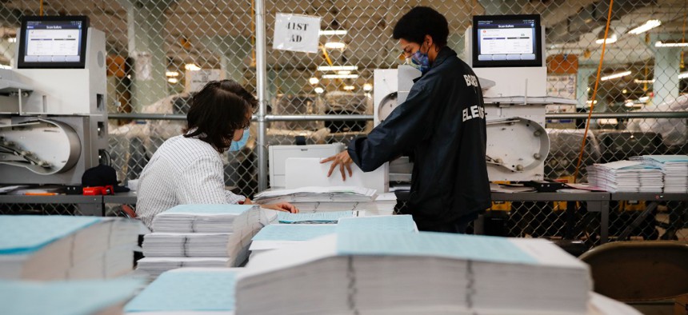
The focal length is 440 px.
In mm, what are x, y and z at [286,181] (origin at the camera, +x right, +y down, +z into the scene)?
(-307, 127, 2361)

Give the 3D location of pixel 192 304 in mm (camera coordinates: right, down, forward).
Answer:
(-269, 261, 781)

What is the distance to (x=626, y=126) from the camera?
4.63 metres

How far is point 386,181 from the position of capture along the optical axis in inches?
97.1

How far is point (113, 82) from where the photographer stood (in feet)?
31.7

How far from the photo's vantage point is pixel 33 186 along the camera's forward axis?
2.96 m

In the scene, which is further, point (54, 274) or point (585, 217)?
point (585, 217)

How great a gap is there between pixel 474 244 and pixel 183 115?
2938 mm

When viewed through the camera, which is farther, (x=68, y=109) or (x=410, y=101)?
(x=68, y=109)

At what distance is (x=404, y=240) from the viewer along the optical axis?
678mm

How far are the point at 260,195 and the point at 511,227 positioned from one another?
2.66m

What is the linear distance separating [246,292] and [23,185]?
3100 mm

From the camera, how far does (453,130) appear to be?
2150mm

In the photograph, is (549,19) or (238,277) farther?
(549,19)

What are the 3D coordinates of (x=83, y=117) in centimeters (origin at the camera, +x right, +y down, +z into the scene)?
(-168, -25, 283)

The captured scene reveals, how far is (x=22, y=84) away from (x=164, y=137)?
2.05 metres

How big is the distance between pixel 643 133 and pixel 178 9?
331 inches

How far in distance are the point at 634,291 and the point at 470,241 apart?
3.44 ft

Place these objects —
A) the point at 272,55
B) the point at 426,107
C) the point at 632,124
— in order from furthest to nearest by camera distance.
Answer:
the point at 272,55, the point at 632,124, the point at 426,107

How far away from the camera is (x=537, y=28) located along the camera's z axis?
2852 millimetres

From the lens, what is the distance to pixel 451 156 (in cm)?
214

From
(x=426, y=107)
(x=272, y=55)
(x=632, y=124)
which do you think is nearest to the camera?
(x=426, y=107)

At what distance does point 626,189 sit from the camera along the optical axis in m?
2.67
